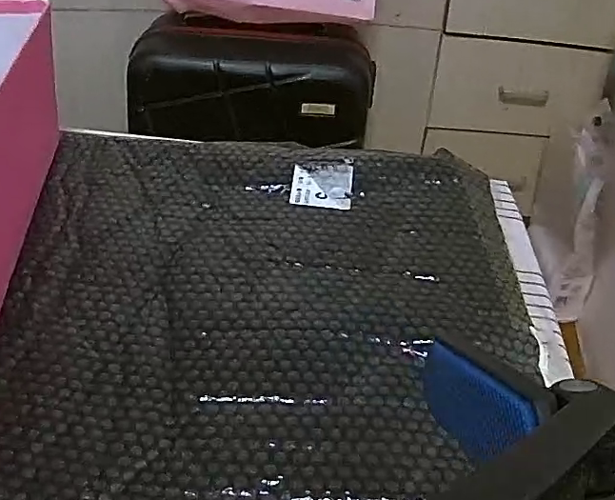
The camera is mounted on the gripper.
What's the 3D distance the point at (3, 283) to the point at (472, 134)?
(A) 108cm
(B) 235cm
(A)
Along the viewing direction, how far away is the black suitcase seen at (250, 88)?
(A) 165cm
(B) 57cm
(C) 97cm
(C)
Work out how far the small label seen at (324, 185) is from the black suitcase seen at (250, 88).
(A) 26cm
(B) 13cm
(C) 53cm
(C)
Less than 80cm from the camera: is that where the point at (472, 134) is?
(A) Yes
(B) No
(B)
Which is closer to the camera if you compare the small label seen at (324, 185) and the point at (3, 283)?
(A) the small label seen at (324, 185)
(B) the point at (3, 283)
(B)
